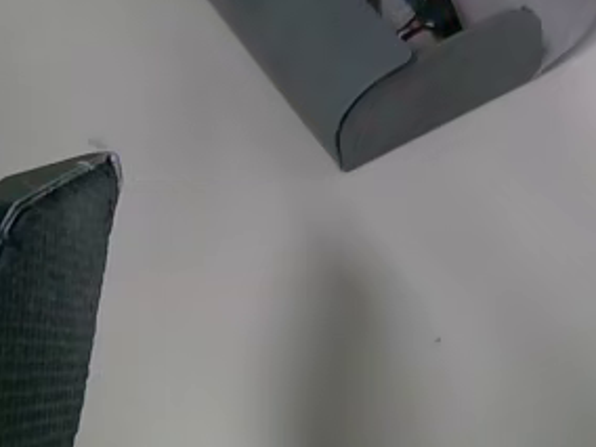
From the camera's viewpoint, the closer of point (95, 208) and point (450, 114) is point (95, 208).
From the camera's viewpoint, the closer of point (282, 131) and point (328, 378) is point (328, 378).
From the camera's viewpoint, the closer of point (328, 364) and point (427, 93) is point (328, 364).
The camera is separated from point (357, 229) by 18.2 cm.
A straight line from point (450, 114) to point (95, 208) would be 12.2 cm long.
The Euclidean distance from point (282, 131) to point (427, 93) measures 3.7 cm.
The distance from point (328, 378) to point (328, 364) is 0.3 cm.
